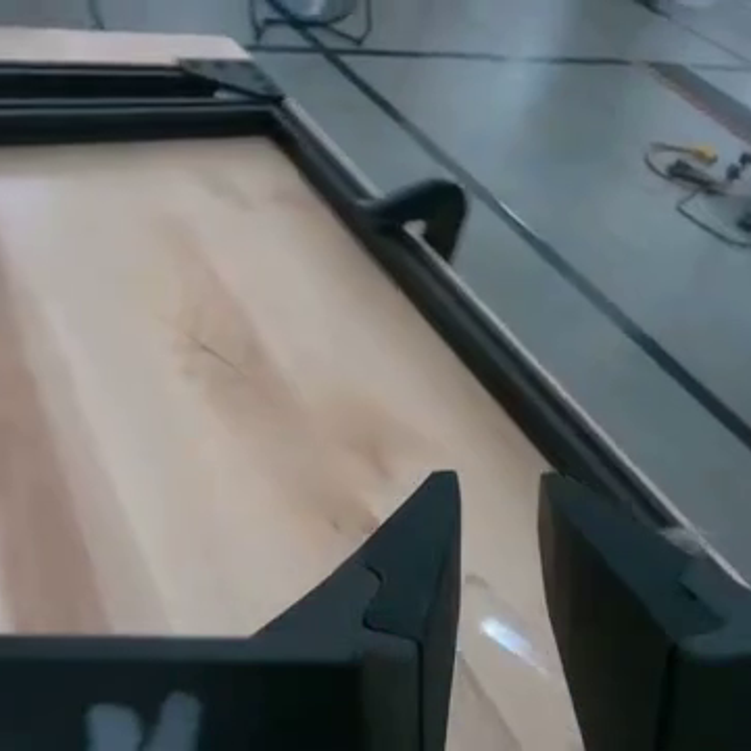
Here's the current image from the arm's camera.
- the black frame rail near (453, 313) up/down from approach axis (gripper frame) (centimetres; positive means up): -4.2
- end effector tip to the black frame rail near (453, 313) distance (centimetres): 26.9
